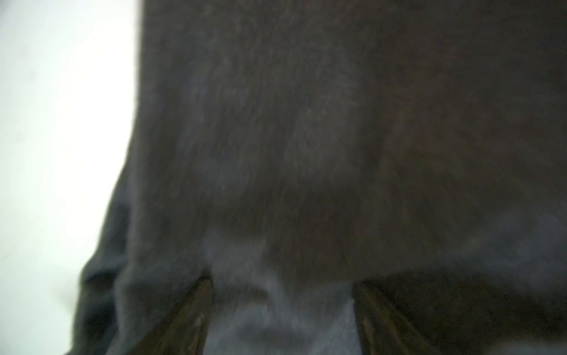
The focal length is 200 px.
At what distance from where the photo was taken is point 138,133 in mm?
102

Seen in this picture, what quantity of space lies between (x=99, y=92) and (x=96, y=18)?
3.3cm

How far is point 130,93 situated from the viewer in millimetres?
105

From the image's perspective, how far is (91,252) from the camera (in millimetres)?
123

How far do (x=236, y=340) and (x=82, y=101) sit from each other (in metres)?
0.150

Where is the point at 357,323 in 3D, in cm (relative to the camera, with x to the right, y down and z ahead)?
(3.3, 6.1, 8.8)

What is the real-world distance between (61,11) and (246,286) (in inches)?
6.30

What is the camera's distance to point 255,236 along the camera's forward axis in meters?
0.102

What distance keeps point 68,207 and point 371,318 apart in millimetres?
170

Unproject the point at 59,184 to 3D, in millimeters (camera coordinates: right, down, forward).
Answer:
(-131, 4, 115)

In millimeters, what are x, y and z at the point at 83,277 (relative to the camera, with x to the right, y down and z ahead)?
(-127, 60, 125)

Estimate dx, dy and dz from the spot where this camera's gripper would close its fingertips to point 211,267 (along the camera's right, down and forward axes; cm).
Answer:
(-3.8, -0.5, 1.2)

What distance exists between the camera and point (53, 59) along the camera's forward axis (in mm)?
103

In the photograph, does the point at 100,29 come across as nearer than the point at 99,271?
Yes

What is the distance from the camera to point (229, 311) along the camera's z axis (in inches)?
4.25

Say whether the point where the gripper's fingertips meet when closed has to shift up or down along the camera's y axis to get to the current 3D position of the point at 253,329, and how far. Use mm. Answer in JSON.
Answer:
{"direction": "down", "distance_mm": 29}

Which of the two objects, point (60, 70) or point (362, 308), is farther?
point (60, 70)

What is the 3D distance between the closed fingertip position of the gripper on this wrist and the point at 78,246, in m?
0.130

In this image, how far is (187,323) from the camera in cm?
7.2

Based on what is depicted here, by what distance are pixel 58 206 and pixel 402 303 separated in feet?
0.634

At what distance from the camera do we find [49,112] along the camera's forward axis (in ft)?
0.353

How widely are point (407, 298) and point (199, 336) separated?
0.091m

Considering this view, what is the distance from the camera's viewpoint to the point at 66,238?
12.1cm

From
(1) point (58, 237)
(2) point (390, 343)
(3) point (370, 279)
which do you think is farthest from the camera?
(1) point (58, 237)

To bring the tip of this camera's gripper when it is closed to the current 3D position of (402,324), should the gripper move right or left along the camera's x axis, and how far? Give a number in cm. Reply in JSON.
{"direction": "right", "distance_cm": 4.0}

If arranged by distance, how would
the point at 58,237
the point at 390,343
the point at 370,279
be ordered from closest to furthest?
1. the point at 390,343
2. the point at 370,279
3. the point at 58,237

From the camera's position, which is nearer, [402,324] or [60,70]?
[402,324]
